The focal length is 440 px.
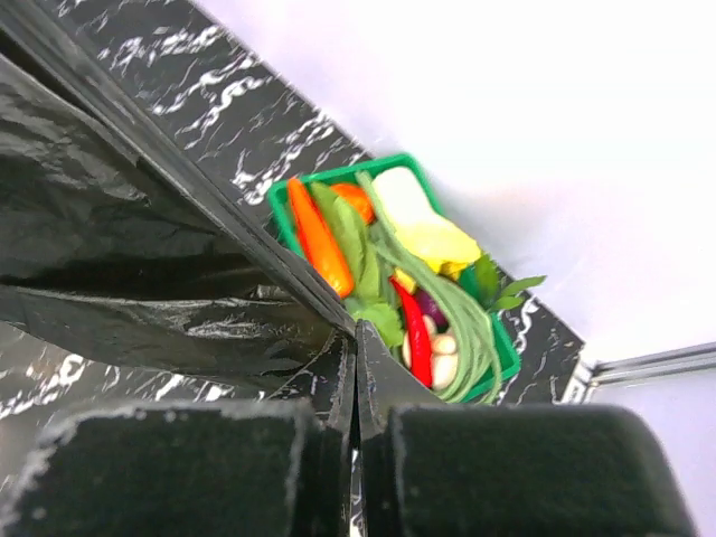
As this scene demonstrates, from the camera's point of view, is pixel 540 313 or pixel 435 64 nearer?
pixel 435 64

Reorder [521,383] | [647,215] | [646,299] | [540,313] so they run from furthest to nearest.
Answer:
[540,313] > [521,383] > [646,299] > [647,215]

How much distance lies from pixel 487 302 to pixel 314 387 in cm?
57.9

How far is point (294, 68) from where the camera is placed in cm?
71.1

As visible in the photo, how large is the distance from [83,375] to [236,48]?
0.56m

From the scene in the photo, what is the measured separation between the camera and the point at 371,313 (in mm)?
563

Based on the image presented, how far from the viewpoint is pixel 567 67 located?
47.3cm

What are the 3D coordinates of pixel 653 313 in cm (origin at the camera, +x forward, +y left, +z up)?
(63.4, -42.6, -5.9)

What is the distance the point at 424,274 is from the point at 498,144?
20.2 centimetres

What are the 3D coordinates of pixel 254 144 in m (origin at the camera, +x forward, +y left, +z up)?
(0.682, 0.168, 0.200)

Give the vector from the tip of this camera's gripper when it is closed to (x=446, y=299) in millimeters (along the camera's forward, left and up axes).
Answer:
(436, -114, -15)

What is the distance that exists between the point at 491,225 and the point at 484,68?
0.25 metres

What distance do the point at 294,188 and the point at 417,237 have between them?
18.1cm

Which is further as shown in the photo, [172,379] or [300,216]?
[300,216]

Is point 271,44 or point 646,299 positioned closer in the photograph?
point 646,299

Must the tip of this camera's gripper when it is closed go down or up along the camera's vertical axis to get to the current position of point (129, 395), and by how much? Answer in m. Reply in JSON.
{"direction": "down", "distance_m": 0.124}

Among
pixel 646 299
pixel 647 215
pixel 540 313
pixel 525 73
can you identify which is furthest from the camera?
pixel 540 313

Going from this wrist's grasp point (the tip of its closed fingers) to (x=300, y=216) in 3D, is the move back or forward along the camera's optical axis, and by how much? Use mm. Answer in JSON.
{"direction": "forward", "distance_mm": 437}

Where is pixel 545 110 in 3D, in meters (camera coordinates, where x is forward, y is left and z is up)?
(0.520, -0.219, 0.195)

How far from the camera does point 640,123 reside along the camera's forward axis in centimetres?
47.0

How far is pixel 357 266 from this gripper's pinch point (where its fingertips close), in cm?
44.0

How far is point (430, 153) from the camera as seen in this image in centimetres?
67.2

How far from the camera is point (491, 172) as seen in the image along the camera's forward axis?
630 millimetres

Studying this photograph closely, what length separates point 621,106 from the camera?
469 mm

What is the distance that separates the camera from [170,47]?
0.69m

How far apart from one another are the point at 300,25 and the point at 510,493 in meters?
0.73

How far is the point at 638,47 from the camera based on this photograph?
1.391 ft
